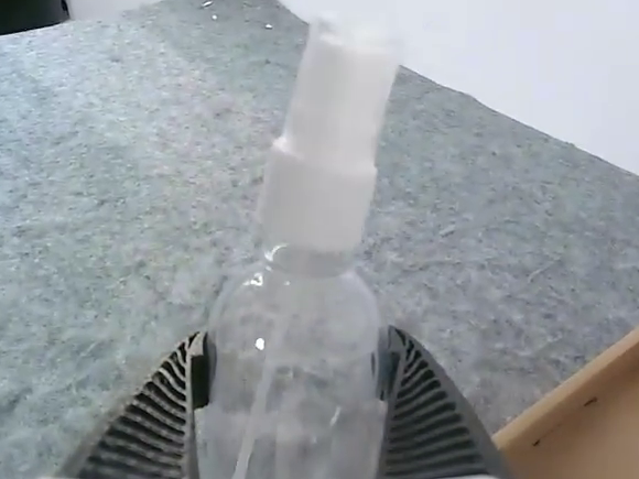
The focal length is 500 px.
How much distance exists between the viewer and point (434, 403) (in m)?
0.099

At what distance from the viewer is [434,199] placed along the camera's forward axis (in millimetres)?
364

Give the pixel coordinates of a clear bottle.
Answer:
[288, 407]

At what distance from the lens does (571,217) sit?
0.362 meters

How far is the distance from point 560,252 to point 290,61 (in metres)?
0.333

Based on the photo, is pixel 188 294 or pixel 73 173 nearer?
pixel 188 294

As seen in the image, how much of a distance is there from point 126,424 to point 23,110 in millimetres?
409

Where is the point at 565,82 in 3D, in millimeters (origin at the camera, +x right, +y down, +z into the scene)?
(209, -134, 424)

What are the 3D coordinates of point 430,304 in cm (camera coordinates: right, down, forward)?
(6.4, 3.8, 28.7)

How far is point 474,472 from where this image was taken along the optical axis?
8.0cm

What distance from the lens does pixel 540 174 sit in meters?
0.400

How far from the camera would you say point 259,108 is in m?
0.443

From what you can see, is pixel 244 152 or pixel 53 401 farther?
pixel 244 152

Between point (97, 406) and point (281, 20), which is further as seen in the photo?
point (281, 20)

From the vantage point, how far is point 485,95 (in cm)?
48.0

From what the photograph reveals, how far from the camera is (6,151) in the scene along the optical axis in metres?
0.367

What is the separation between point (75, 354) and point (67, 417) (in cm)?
3.4

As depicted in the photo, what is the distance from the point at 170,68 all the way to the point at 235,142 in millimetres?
148
